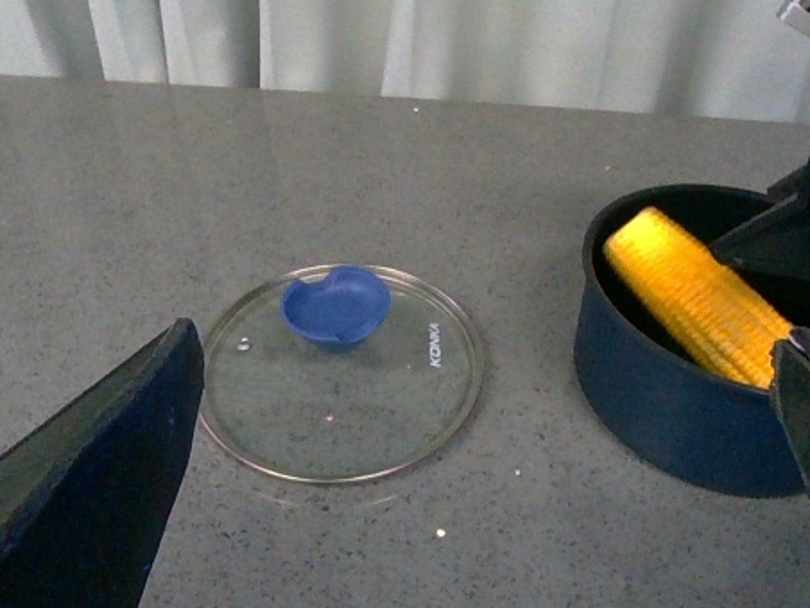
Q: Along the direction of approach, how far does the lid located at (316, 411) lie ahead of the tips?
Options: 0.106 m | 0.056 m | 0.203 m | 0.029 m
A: 0.203 m
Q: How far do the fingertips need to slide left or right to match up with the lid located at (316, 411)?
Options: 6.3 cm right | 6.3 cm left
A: 6.3 cm left
